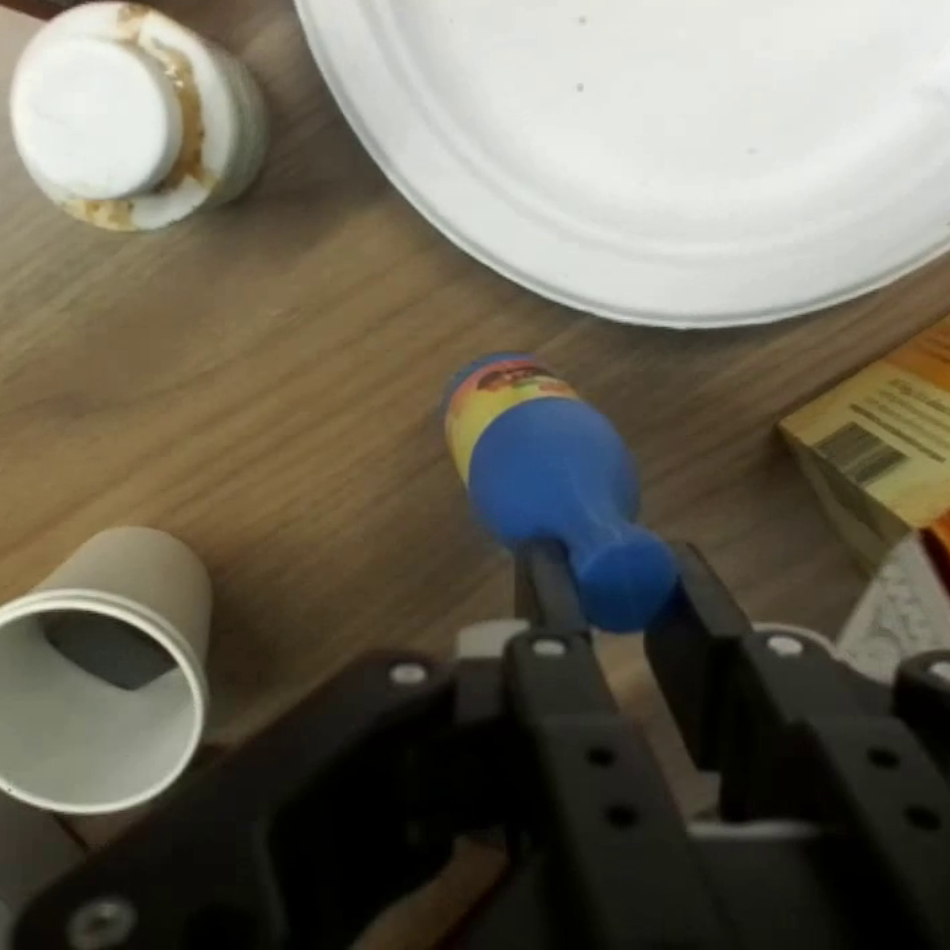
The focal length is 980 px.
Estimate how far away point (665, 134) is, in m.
0.26
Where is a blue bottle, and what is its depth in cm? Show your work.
Location: (552, 462)
Endpoints: (511, 547), (616, 431)
Size in the image = √((616 - 511)² + (547 - 431)²) = 156 px
Real size ≈ 3.0 cm
Depth = focal length × real size / size in the image = 980 × 3.0 / 156 = 18.8 cm
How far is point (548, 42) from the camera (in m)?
0.25
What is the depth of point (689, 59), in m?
0.26
